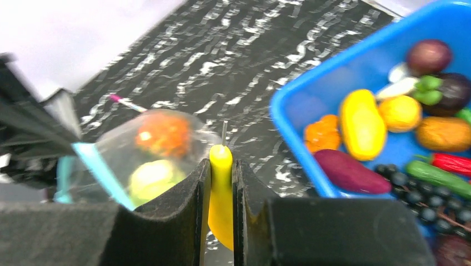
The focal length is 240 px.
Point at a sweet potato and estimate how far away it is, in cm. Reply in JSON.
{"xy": [349, 174], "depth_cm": 35.0}
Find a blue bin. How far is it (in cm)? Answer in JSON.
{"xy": [309, 97], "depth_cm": 37.3}
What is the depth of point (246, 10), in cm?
61.0
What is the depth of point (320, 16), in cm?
53.5
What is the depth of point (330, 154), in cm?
36.3
